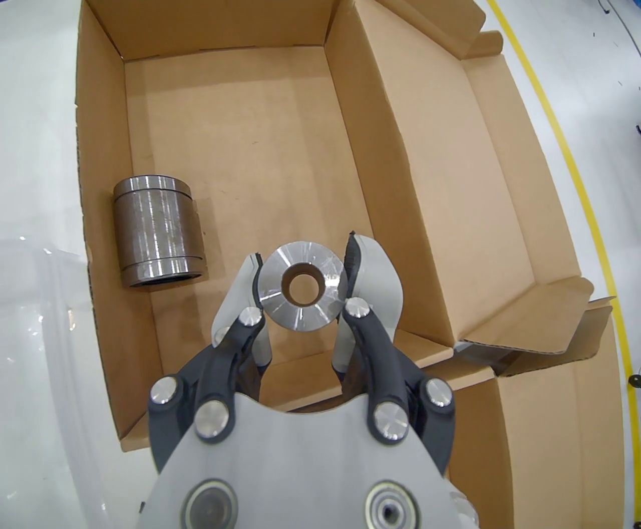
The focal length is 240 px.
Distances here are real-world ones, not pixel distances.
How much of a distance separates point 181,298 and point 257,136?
160mm

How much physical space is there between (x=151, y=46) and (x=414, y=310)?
0.331 metres

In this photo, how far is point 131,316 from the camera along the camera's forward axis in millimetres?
158

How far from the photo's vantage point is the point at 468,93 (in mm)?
280

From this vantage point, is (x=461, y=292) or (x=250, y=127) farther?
(x=250, y=127)

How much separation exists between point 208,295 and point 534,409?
286mm

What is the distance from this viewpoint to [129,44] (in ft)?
0.645

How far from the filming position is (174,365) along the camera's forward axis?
186 mm

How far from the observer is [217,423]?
0.055 metres

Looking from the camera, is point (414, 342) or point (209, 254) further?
point (209, 254)

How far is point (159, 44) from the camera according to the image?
205 millimetres

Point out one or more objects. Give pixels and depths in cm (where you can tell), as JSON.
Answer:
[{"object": "shiny metal ring", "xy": [303, 292]}, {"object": "steel cylinder", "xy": [157, 228], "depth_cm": 15.3}]

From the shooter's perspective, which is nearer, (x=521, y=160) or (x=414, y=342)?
(x=414, y=342)

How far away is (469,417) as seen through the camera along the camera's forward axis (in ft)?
0.597

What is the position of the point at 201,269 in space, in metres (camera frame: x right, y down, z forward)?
(-0.083, 0.011, 0.176)

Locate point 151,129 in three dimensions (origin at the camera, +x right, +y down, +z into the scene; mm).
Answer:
(-145, -112, 208)

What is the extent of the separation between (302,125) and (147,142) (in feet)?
0.462

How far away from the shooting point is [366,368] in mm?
74
